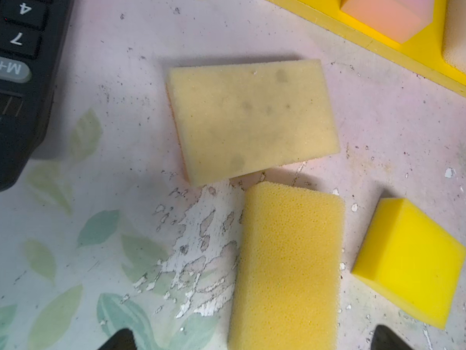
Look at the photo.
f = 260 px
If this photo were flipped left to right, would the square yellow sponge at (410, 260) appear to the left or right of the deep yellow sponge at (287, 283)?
Left
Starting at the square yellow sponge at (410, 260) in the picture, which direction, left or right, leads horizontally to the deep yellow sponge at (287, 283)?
Left
